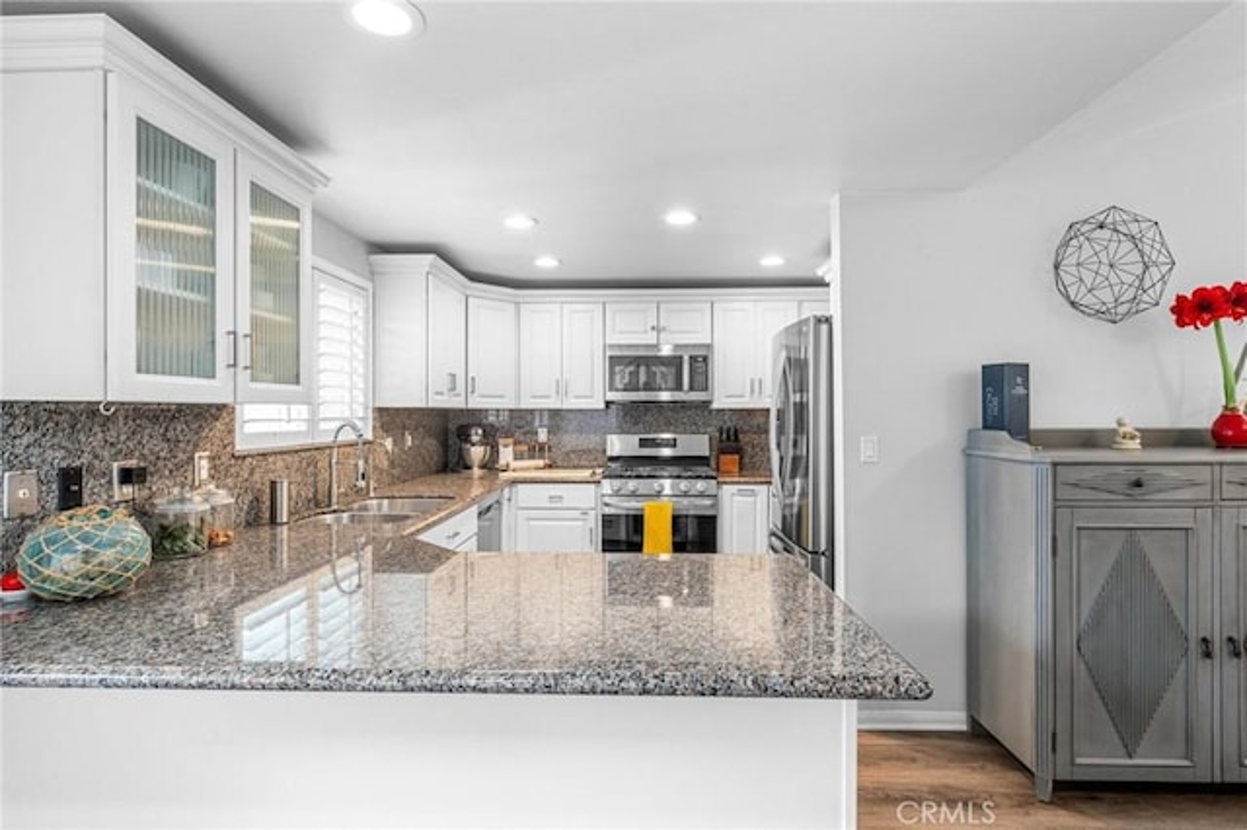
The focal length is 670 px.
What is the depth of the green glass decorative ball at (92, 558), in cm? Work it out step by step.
Opposite edges: (16, 555), (152, 554)
Real span ≈ 28.8 cm
Apparent span = √((152 - 16)² + (555 - 554)²) = 136 px
Distance from the camera = focal length · real span / apparent span = 670 · 28.8 / 136 = 141.9 cm
